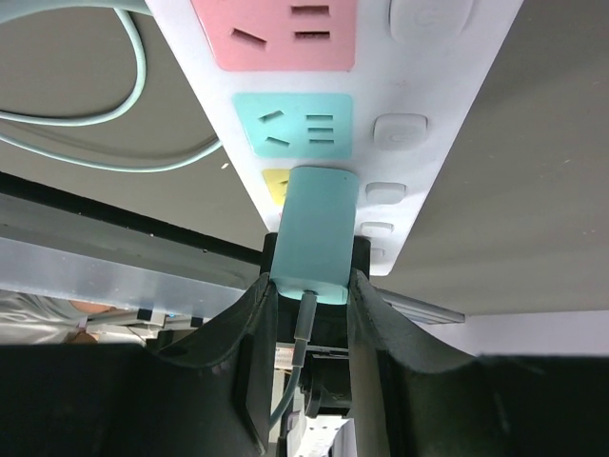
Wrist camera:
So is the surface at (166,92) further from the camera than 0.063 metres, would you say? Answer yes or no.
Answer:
yes
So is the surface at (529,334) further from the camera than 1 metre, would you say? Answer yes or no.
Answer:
no
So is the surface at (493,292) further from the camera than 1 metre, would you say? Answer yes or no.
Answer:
no
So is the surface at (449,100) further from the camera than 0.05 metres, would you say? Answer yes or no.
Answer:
yes
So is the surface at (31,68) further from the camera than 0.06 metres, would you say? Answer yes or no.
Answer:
yes
